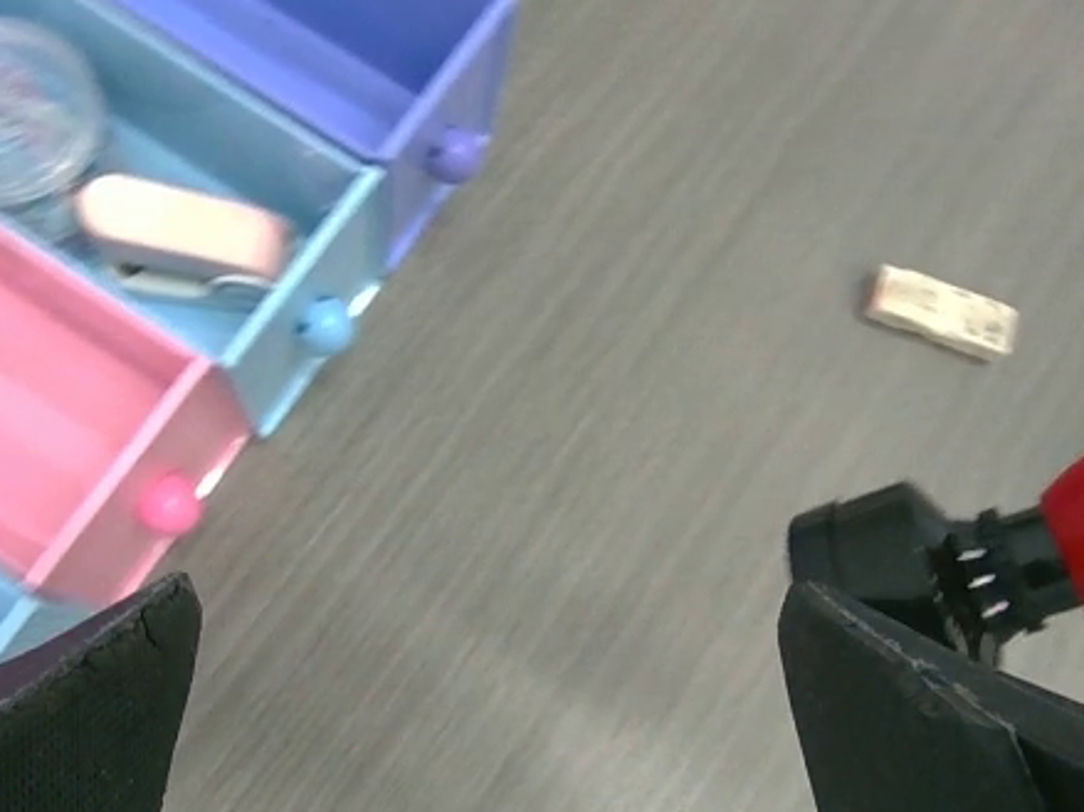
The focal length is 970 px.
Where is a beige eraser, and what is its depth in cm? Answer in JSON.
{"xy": [154, 225], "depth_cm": 30.2}
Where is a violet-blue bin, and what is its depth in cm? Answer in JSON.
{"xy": [366, 35], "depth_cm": 35.4}
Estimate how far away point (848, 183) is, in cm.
38.8
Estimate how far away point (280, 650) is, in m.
0.319
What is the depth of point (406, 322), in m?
0.351
